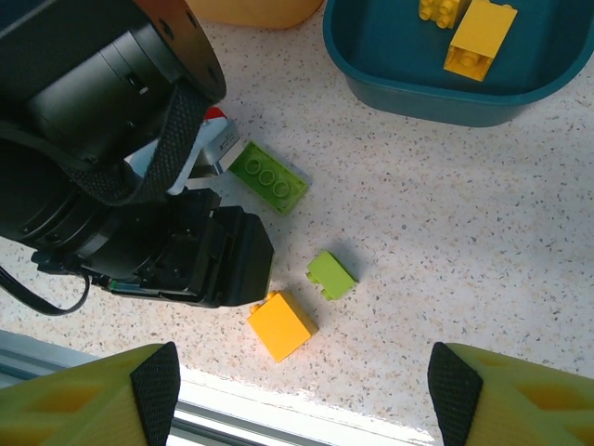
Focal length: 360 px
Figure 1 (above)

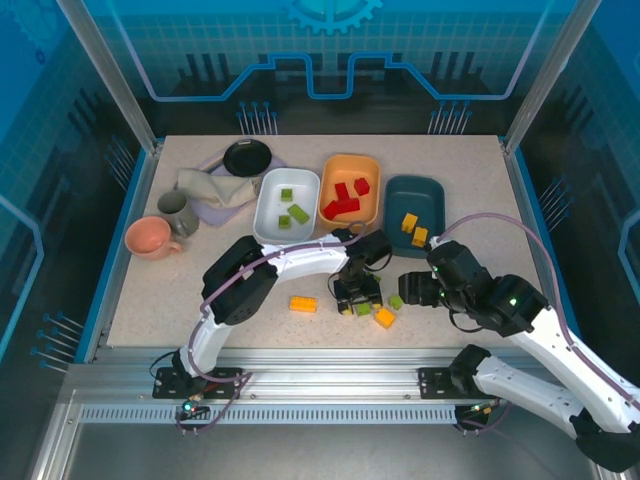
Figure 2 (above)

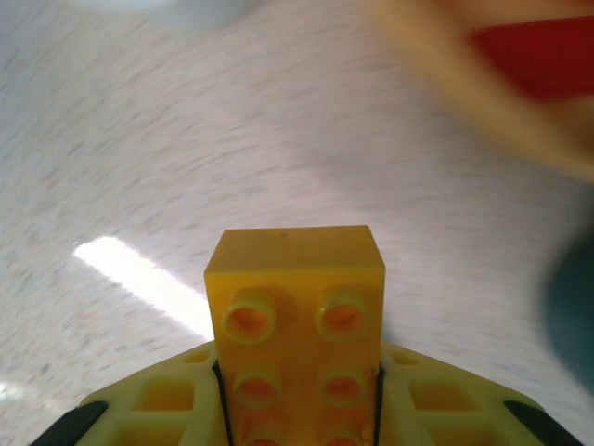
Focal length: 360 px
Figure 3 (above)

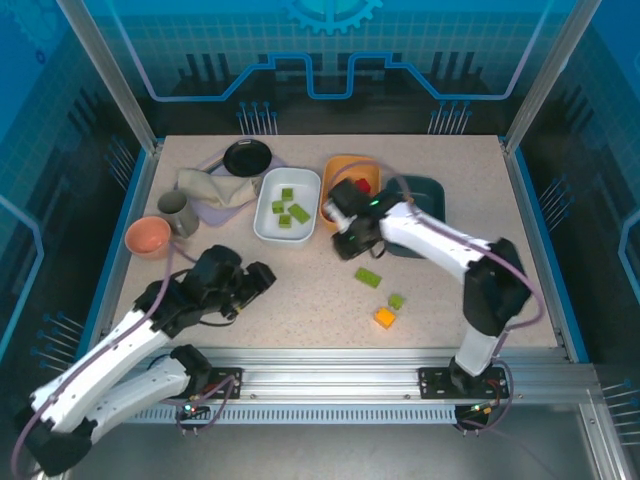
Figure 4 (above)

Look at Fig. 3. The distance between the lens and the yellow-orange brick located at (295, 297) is 68 millimetres.
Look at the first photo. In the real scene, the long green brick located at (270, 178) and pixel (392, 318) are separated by 145 millimetres, point to point.
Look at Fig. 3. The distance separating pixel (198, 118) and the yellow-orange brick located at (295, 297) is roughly 147 millimetres.
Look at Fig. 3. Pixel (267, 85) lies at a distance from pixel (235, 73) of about 18 millimetres.
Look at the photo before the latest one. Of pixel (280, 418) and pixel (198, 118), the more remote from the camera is pixel (198, 118).
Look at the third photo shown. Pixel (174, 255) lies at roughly 200 millimetres from the camera.
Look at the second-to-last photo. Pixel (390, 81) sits 182 millimetres from the camera.
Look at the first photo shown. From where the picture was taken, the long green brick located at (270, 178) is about 299 millimetres away.
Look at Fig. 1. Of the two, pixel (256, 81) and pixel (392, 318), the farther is pixel (256, 81).
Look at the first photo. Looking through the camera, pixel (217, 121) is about 253 millimetres away.
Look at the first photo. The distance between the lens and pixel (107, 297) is 327 millimetres.
